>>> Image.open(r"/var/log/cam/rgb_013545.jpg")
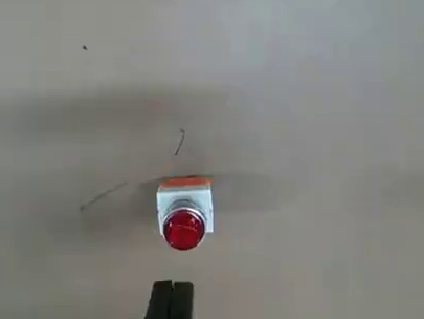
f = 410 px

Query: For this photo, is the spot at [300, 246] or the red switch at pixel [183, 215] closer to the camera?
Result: red switch at pixel [183, 215]
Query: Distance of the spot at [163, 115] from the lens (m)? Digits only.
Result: 0.30
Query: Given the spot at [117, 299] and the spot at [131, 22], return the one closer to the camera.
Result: spot at [131, 22]
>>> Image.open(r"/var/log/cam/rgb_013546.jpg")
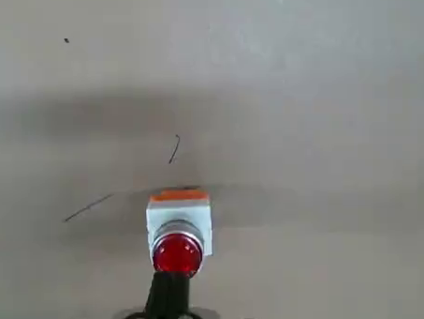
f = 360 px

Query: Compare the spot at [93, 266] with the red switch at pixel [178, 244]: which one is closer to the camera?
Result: red switch at pixel [178, 244]
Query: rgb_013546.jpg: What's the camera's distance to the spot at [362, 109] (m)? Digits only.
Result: 0.24
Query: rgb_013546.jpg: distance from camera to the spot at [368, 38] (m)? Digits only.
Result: 0.23
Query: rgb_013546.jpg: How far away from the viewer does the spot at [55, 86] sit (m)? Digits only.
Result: 0.23
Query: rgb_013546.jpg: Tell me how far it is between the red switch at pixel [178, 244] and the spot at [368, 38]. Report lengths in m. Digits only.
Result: 0.17
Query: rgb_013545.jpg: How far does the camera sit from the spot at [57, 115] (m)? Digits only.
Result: 0.30
